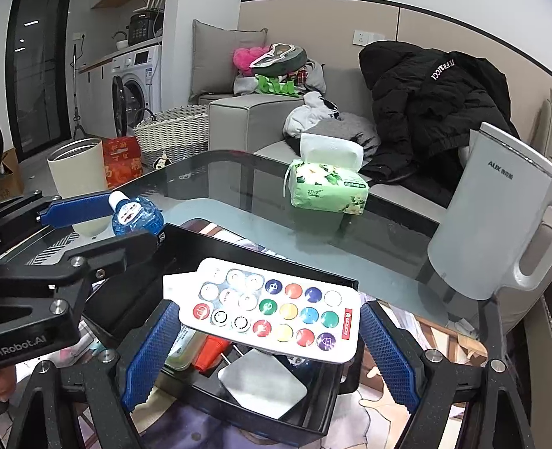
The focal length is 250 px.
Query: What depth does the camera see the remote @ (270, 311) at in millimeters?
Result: 113
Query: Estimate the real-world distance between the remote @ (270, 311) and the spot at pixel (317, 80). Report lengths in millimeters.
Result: 1306
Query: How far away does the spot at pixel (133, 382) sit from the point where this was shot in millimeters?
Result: 58
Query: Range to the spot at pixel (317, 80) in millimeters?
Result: 1136
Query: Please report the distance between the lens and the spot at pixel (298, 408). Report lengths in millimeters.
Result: 155
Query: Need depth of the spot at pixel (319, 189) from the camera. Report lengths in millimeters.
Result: 376
